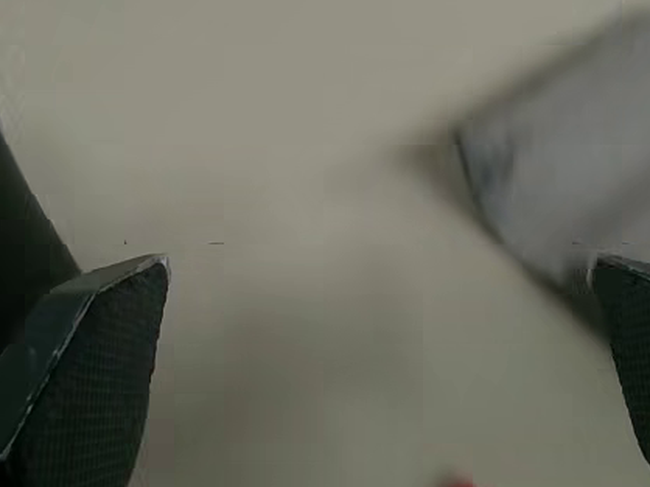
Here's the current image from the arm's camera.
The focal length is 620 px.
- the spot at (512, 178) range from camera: 0.246 meters
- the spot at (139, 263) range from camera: 0.094 meters
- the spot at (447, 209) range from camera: 0.240 meters
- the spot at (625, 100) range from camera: 0.267 meters
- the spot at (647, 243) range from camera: 0.228 meters
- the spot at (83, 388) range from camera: 0.069 meters
